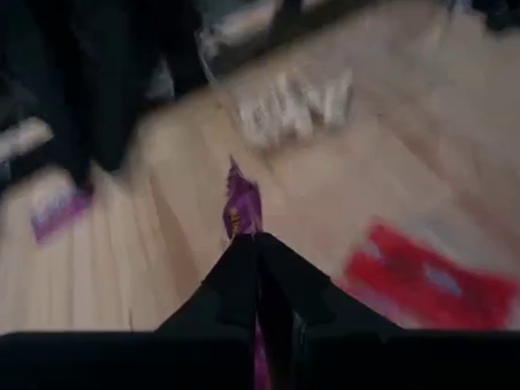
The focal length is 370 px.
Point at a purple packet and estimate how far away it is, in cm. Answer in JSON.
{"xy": [67, 207], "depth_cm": 51.2}
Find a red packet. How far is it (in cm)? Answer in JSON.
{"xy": [458, 298], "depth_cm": 26.4}
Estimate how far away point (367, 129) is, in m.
0.413
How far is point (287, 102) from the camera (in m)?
0.447
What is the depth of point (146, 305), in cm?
36.6
